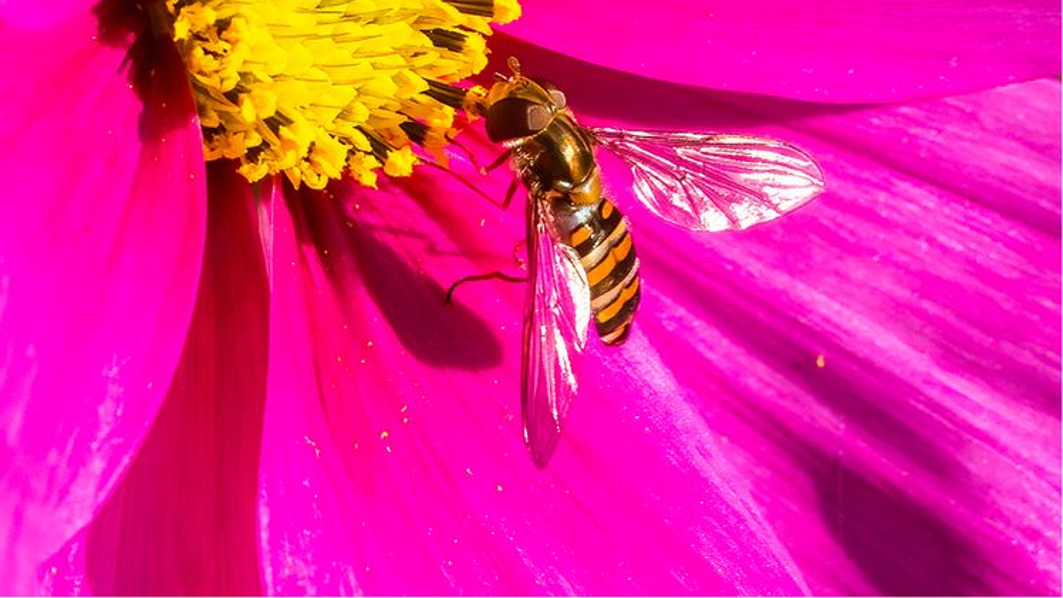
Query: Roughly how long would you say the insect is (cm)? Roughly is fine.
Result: Approximately 1 cm.
